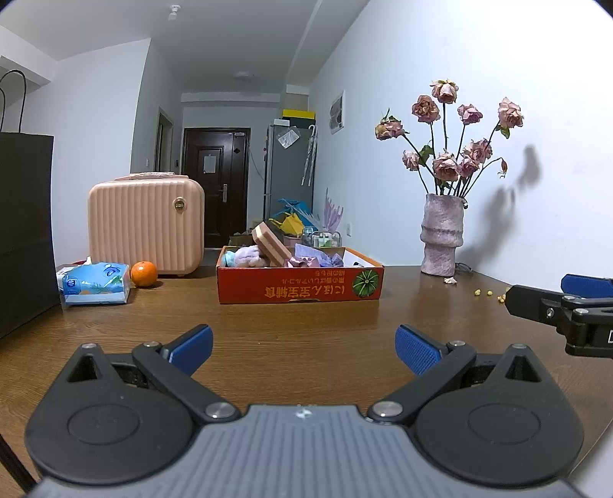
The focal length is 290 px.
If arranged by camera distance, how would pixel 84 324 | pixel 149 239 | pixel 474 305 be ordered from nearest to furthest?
pixel 84 324 < pixel 474 305 < pixel 149 239

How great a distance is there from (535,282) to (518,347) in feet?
2.579

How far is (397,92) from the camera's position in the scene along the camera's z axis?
4.407 ft

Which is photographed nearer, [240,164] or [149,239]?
[149,239]

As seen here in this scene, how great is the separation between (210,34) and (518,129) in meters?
3.009

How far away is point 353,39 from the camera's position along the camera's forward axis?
188.3 centimetres

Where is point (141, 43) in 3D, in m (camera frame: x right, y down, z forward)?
(-1.741, -2.267, 2.029)

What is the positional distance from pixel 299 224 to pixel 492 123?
7.182 ft

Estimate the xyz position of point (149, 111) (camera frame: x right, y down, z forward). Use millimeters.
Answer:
(-1789, -1665, 2646)

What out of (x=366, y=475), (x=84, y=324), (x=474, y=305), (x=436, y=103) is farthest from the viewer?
(x=436, y=103)

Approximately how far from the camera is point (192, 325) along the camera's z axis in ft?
1.360

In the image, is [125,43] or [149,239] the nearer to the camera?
[149,239]

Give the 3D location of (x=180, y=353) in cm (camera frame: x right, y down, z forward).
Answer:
(-4.9, 3.8, 10.1)

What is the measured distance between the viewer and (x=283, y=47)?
262.4 centimetres

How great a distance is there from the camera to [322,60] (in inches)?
105.83

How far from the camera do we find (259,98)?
420.6cm

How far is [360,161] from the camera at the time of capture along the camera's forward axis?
75.89 inches

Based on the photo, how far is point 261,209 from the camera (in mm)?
4933

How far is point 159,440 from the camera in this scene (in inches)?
1.70

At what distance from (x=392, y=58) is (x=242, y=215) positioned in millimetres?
3909

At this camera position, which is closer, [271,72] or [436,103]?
[436,103]

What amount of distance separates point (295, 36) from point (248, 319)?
10.112 ft

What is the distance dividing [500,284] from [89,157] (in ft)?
10.917
